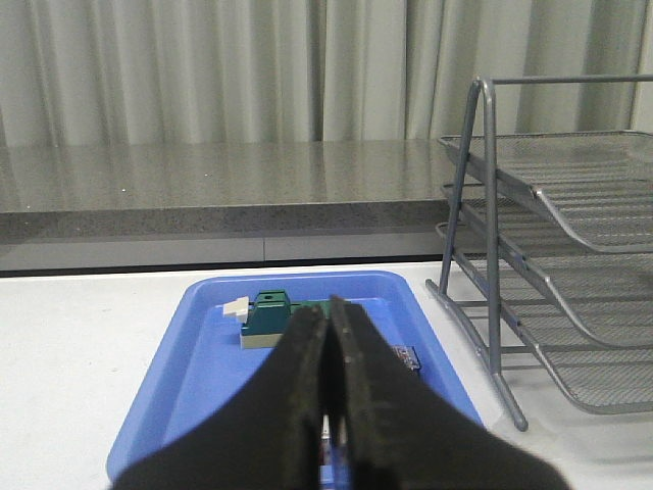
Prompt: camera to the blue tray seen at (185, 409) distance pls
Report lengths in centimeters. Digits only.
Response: 42.8

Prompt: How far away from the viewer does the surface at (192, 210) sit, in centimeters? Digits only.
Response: 70.3

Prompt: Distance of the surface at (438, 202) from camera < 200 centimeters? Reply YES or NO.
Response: YES

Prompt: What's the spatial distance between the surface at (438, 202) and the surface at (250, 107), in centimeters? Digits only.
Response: 63.9

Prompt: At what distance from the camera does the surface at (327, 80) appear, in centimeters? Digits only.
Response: 119.9

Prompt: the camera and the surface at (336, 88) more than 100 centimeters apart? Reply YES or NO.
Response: YES

